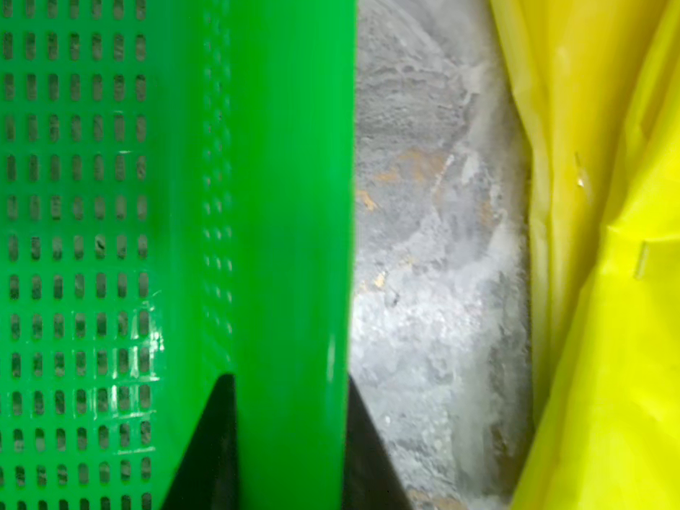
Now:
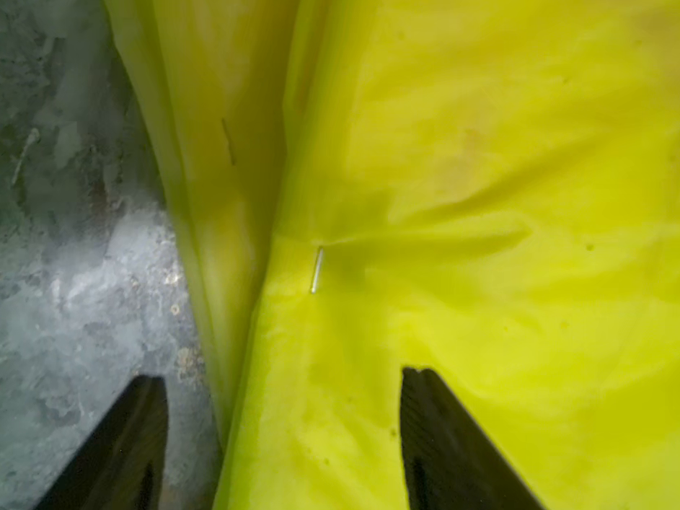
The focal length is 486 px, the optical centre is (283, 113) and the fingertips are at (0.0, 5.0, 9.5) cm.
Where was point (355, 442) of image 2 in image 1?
[679, 405]
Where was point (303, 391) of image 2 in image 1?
[632, 356]
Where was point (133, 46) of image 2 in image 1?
[527, 95]
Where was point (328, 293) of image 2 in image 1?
[654, 279]
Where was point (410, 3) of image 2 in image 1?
out of view
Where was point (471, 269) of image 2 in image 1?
out of view
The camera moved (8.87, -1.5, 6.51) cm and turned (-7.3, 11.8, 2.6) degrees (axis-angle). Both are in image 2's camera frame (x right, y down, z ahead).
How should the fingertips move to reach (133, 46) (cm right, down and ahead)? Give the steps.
Match in image 1: (527, 95)
Lens distortion: small
With the camera's turn undone = (527, 95) rotated by (7.3, -11.8, -2.6) degrees = (412, 28)
Disparity in x = 412 - 133 = 279 px
Pixels from centre = 412 - 283 = 129 px
Depth = (focal length · move right - pixels from centre · move ahead) / disparity = (486 · 8.87 - 129 · 6.51) / 279 = (4310.82 - 839.79) / 279 = 3471.03 / 279 = 12.4 cm
Right of the camera = (x - centre x) · depth / focal length = (133 - 283) · 12.4 / 486 = -3.8 cm
Down from the camera = (y - centre y) · depth / focal length = (46 - 113) · 12.4 / 486 = -1.7 cm
Offset = (right, down, depth) - fingertips = (-3.8, -1.7, 12.4) - (0.0, 5.0, 9.5) = (-3.8, -6.7, 2.9) cm
Would the fingertips close on that exact spot? no
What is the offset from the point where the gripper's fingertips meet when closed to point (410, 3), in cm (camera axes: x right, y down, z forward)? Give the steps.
Match in image 1: out of view, so can't triangulate
Depth by eye ≈ 11.6 cm
Right of the camera = (x - centre x) · depth / focal length = (410 - 283) · 11.6 / 486 = 3.0 cm
Down from the camera = (y - centre y) · depth / focal length = (3 - 113) · 11.6 / 486 = -2.6 cm
Offset = (right, down, depth) - fingertips = (3.0, -2.6, 11.6) - (0.0, 5.0, 9.5) = (3.0, -7.6, 2.1) cm
Would the fingertips close on that exact spot? no
